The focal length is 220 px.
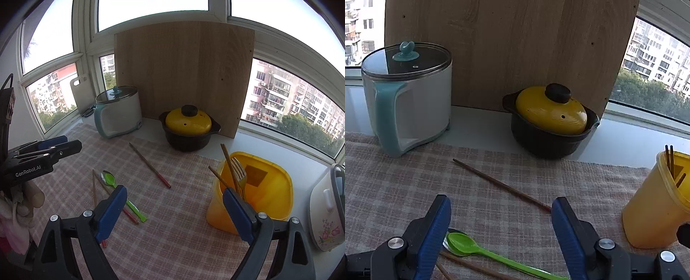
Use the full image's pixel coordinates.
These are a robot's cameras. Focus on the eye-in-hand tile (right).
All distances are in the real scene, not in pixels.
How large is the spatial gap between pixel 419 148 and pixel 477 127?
133mm

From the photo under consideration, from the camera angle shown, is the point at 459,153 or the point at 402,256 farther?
the point at 459,153

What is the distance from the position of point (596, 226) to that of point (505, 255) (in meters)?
0.163

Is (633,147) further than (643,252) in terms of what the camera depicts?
Yes

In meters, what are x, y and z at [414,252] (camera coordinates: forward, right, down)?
(0.066, -0.036, 0.041)

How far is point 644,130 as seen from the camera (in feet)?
2.093

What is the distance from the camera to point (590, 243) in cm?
7.7

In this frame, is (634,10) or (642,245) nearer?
(642,245)

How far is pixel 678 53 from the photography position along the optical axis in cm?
54.7

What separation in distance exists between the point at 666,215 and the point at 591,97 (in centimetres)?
34.6

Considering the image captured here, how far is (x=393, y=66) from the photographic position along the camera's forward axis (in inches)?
11.85

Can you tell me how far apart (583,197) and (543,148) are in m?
0.115

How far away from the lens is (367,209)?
10.44 inches

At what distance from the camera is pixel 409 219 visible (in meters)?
0.276

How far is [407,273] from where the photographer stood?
0.197 ft

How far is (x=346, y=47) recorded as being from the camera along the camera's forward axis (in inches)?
19.13

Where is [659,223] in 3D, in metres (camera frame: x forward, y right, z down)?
(0.259, 0.211, 0.120)
